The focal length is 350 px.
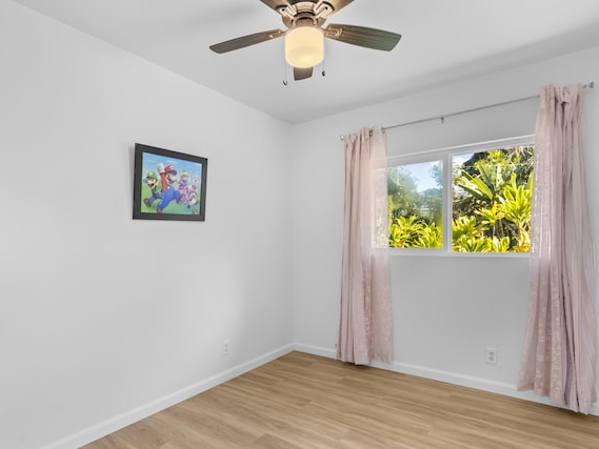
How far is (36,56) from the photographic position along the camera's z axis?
198 cm

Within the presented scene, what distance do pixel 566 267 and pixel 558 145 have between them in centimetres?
85

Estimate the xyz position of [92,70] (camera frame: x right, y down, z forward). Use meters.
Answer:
(-1.32, -0.98, 2.23)

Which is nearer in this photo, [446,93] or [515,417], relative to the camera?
[515,417]

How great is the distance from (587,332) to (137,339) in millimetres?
3056

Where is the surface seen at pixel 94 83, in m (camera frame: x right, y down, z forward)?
(-1.31, -0.90, 2.24)

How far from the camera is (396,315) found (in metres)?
3.23

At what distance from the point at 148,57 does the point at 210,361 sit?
7.91 ft

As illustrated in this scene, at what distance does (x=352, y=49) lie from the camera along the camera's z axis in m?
2.40

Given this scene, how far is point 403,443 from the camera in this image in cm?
210

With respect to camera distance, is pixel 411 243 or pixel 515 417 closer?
pixel 515 417

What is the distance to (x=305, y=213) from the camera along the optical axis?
388 cm

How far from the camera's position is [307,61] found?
171cm

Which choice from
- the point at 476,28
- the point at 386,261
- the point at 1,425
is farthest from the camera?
the point at 386,261

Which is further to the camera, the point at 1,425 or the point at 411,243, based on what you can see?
the point at 411,243

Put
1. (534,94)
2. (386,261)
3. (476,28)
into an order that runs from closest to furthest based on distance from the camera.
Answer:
(476,28) < (534,94) < (386,261)

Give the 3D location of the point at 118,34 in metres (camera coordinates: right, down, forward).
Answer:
(-1.14, -1.20, 2.21)

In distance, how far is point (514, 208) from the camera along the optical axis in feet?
9.14

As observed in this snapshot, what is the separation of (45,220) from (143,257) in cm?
65

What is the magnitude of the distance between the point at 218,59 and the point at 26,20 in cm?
109

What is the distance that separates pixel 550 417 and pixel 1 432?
327cm

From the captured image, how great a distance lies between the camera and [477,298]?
2832mm

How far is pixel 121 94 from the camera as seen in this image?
2385 millimetres
